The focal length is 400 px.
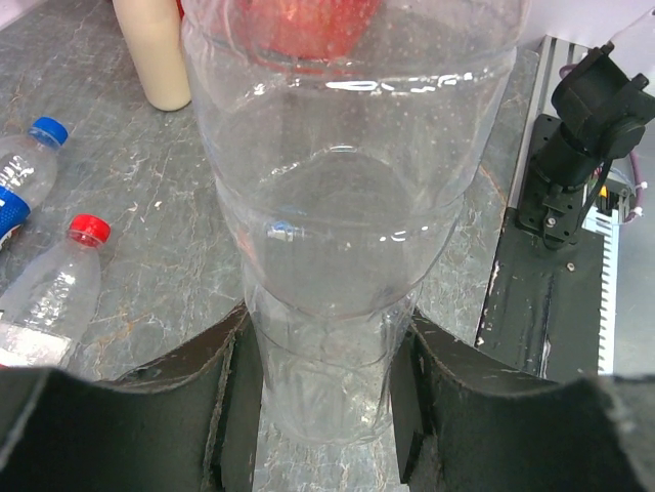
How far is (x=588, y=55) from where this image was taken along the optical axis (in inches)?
14.95

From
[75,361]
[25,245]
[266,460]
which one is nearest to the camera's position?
[266,460]

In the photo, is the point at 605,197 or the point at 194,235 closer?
the point at 194,235

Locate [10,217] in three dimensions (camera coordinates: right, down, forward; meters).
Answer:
(-0.294, -0.027, 0.361)

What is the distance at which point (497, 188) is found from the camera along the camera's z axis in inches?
18.80

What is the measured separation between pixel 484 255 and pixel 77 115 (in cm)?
49.9

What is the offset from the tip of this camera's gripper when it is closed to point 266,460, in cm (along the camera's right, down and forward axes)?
(-5.1, 14.9, 16.5)

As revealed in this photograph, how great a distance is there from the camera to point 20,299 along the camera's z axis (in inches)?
11.90

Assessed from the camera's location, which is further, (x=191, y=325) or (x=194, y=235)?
(x=194, y=235)

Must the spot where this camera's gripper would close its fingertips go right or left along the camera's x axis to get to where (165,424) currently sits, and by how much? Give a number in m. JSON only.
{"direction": "left", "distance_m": 0.020}

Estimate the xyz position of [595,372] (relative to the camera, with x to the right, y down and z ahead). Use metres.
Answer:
(0.244, 0.117, 0.370)

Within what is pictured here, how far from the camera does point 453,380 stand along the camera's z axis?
7.2cm

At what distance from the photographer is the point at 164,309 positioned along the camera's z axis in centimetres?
36.7

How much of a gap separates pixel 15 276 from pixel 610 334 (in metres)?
0.574

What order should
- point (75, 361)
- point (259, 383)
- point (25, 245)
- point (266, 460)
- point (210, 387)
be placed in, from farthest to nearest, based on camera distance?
point (25, 245) → point (75, 361) → point (266, 460) → point (259, 383) → point (210, 387)

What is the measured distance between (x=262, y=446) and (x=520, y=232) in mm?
343

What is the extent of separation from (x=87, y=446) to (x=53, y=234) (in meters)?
0.435

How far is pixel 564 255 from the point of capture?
43.3cm

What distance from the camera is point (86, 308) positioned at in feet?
1.088

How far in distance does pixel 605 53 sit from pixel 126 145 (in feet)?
1.653

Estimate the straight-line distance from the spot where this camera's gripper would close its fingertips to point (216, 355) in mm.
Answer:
66

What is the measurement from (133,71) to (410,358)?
0.567 metres

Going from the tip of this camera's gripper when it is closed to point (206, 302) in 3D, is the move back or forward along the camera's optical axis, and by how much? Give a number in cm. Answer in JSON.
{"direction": "forward", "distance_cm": 22.4}

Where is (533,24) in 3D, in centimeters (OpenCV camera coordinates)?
(32.7, -36.5, 64.9)

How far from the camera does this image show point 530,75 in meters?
0.595

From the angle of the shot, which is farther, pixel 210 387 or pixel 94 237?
pixel 94 237

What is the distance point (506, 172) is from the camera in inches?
19.35
